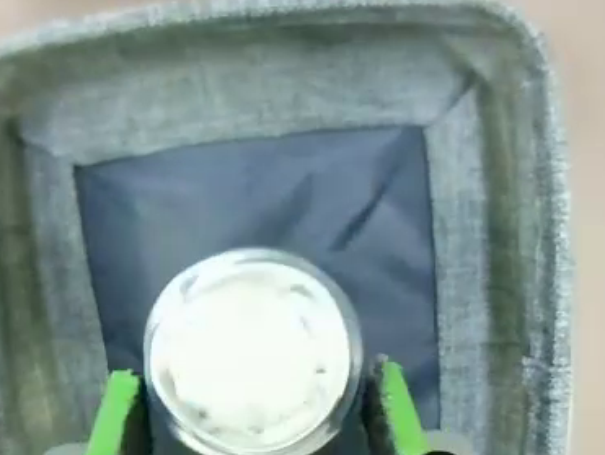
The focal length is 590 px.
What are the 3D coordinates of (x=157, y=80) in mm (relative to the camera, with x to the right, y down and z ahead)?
(-63, -65, 252)

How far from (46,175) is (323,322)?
0.565ft

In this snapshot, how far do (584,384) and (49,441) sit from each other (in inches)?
11.05

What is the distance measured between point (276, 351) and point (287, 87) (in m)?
0.14

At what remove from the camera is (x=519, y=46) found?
19.6cm

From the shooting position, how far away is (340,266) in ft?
0.89

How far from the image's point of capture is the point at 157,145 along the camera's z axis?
262 millimetres

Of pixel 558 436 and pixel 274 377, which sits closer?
pixel 274 377

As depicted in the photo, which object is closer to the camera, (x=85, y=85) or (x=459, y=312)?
(x=85, y=85)

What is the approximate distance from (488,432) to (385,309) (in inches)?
3.24

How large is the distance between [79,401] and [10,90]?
0.15 m

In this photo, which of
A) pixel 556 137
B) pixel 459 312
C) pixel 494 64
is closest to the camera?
pixel 556 137

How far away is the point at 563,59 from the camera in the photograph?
274 millimetres

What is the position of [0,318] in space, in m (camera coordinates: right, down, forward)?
(-0.123, 0.037, 0.221)

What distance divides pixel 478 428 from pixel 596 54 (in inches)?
7.77

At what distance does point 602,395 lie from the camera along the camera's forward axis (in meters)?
0.29

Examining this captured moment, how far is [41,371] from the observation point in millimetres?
262

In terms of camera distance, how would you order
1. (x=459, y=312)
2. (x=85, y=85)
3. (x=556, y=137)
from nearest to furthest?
(x=556, y=137), (x=85, y=85), (x=459, y=312)

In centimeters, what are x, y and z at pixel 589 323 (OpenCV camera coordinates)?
(15.2, 4.8, 28.6)

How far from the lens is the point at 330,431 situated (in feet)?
0.49

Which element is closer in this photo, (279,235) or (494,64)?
(494,64)

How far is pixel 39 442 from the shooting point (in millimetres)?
249

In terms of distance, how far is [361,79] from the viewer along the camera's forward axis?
256 mm
